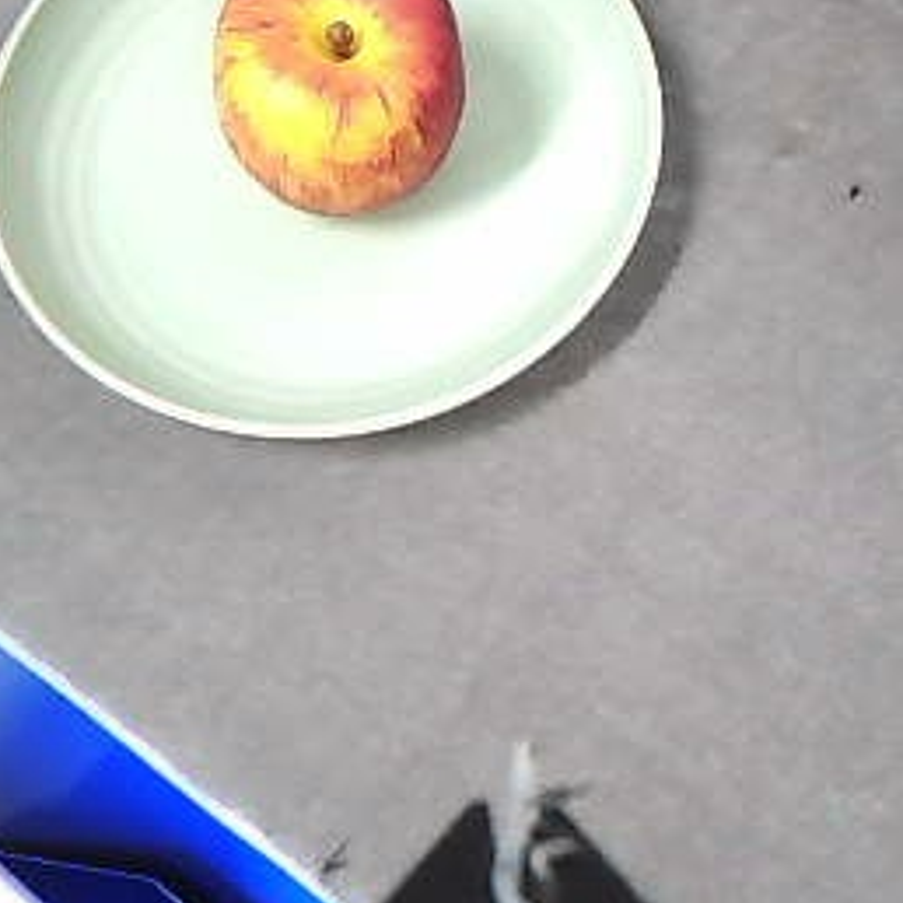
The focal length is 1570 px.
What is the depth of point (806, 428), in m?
0.447
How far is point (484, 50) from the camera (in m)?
0.489
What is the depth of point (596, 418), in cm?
45.2
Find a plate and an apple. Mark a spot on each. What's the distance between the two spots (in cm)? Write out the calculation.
Plate: pixel (526, 232), depth ~ 46.3 cm
Apple: pixel (337, 71), depth ~ 41.6 cm
Difference across the image ~ 6.0 cm
Depth difference = 46.3 - 41.6 = 4.7 cm
Straight-line distance = sqrt(difference across the image**2 + depth difference**2) = sqrt(6.0**2 + 4.7**2) = 7.6 cm
